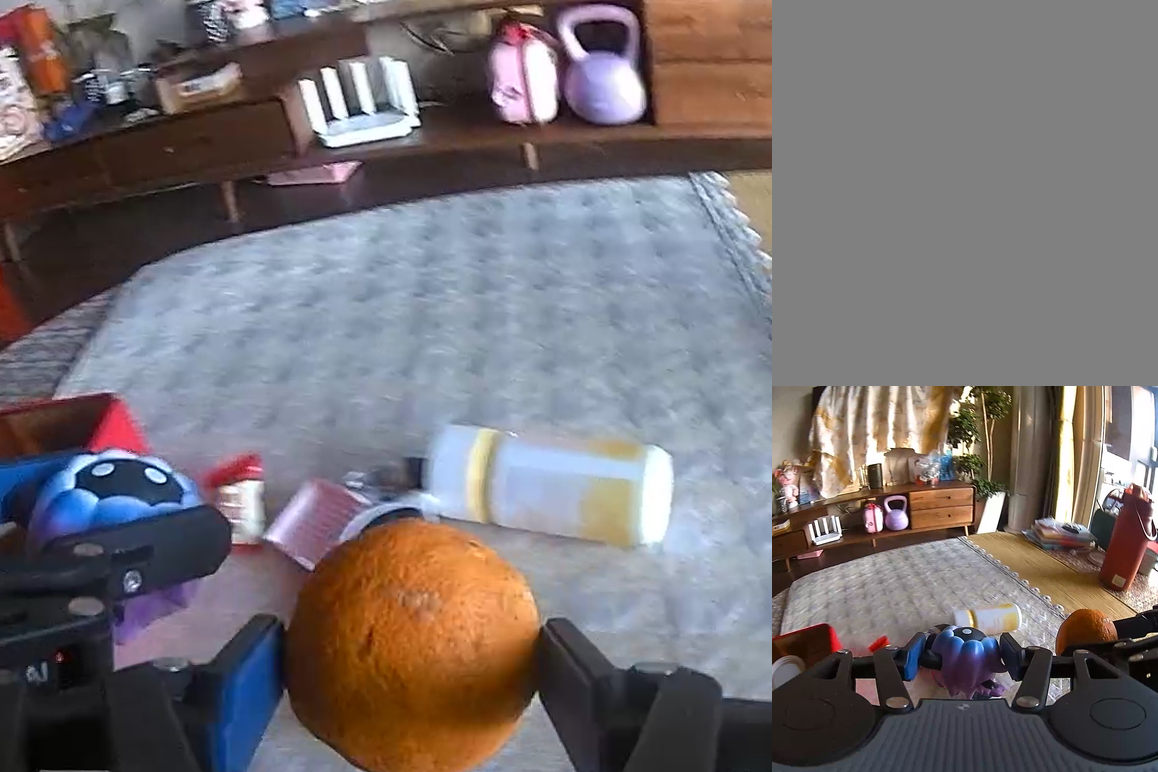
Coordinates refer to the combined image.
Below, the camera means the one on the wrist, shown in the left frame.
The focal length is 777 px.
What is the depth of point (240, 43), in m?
1.683
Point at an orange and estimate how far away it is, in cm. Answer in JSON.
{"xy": [413, 653], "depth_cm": 11.9}
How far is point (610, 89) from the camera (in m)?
1.494
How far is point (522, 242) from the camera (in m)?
0.564
